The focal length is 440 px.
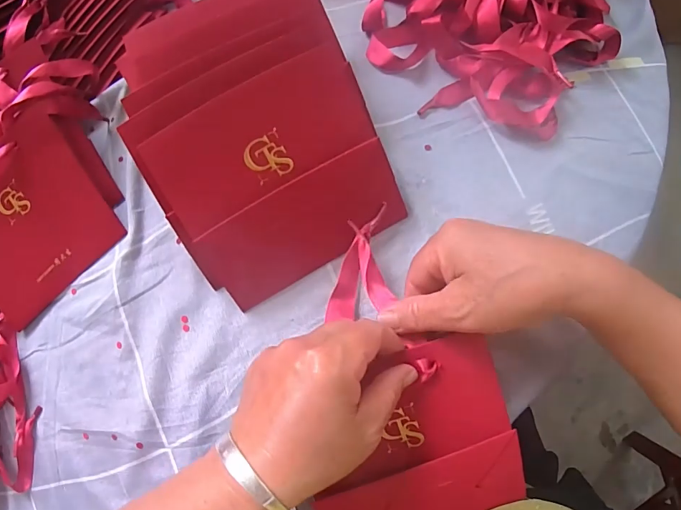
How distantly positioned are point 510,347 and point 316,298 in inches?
5.44

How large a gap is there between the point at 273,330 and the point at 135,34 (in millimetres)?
258

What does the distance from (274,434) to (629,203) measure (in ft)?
1.12

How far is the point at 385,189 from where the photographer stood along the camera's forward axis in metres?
0.30

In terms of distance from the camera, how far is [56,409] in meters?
0.29

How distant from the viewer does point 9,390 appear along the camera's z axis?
0.29 meters

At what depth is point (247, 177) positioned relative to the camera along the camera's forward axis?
10.82 inches

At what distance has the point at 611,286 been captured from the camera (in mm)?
203

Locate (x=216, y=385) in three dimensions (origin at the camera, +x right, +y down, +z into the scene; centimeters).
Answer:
(-8.9, 9.0, 29.4)

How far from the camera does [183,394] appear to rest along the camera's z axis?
29.4cm

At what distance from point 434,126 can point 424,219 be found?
0.08m

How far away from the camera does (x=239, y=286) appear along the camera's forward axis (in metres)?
0.30

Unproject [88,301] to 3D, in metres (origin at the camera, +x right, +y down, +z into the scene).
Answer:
(-0.206, 0.032, 0.315)

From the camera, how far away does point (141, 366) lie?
0.987 feet

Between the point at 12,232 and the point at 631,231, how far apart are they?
1.710 feet

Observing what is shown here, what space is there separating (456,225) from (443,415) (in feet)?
0.39

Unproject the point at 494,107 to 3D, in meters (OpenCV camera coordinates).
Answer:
(0.127, -0.127, 0.341)

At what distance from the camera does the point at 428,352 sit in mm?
256
